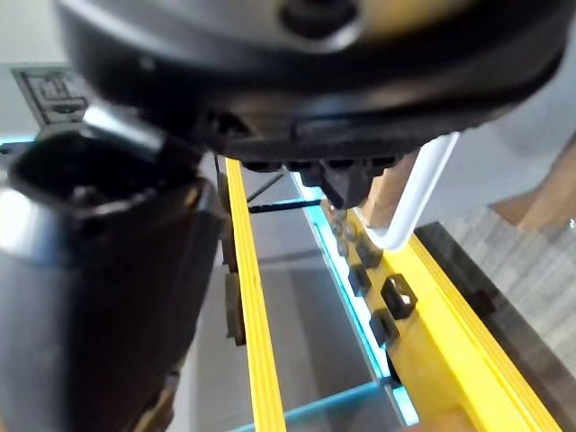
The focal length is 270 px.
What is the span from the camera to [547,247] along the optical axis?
669 millimetres

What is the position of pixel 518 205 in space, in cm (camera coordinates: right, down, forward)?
(44.4, -3.0, 54.3)

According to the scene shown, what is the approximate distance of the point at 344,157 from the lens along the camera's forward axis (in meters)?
0.071

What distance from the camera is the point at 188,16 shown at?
0.043m

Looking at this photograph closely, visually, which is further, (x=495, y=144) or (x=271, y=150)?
(x=495, y=144)

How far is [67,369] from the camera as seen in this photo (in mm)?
49

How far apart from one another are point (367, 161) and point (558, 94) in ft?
1.437

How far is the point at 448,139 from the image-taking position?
0.301 meters

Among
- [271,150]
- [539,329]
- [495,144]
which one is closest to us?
[271,150]

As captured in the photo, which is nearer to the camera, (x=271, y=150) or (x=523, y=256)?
(x=271, y=150)

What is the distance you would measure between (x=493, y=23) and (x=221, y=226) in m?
0.071

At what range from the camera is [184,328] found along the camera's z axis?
0.073 m

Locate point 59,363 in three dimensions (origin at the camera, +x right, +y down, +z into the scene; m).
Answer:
(-0.041, 0.025, 0.048)

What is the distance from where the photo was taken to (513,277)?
0.766 meters

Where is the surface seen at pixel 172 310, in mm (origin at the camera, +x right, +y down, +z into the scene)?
(-29, 21, 66)

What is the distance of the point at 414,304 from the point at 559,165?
0.518 metres

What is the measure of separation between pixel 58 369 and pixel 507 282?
0.996m

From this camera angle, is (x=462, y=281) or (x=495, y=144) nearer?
(x=495, y=144)

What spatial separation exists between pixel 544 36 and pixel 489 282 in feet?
3.249

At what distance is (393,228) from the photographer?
39.3 centimetres

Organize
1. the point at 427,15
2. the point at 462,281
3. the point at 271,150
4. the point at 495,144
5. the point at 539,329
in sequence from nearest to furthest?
the point at 427,15 < the point at 271,150 < the point at 495,144 < the point at 539,329 < the point at 462,281

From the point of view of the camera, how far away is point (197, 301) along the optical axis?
0.075m

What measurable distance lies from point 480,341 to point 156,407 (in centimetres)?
75.7
